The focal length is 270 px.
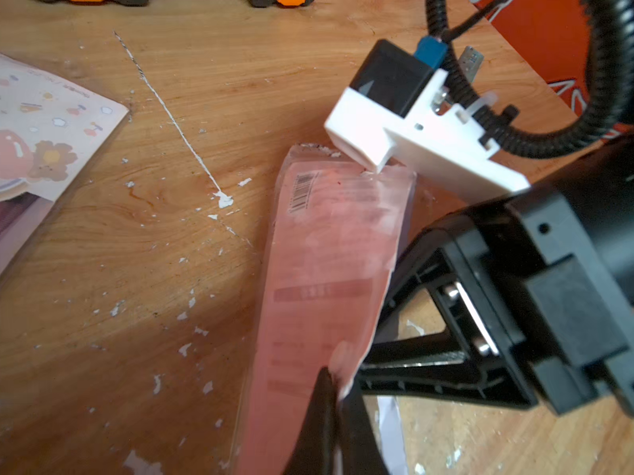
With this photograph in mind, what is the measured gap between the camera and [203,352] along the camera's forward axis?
0.153 m

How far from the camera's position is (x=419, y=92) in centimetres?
11.7

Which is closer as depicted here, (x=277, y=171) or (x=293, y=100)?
(x=277, y=171)

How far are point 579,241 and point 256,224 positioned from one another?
0.168 meters

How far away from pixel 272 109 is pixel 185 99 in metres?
0.069

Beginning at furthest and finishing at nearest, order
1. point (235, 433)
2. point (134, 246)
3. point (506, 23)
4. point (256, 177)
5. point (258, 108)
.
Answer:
1. point (506, 23)
2. point (258, 108)
3. point (256, 177)
4. point (134, 246)
5. point (235, 433)

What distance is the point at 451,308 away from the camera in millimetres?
104

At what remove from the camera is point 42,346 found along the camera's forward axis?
14.0 cm

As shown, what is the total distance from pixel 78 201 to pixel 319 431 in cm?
19.0

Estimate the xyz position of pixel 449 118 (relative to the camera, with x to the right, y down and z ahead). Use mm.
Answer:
(58, -49, 111)

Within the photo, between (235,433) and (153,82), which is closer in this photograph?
(235,433)

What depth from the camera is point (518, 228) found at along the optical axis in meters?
0.084

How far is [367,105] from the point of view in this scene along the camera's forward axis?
0.124 m

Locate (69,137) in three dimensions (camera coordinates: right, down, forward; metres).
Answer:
(-0.152, -0.058, 0.173)

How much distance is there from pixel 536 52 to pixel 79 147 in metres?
0.649

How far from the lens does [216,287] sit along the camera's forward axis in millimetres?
168

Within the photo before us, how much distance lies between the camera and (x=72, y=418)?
13.2 centimetres
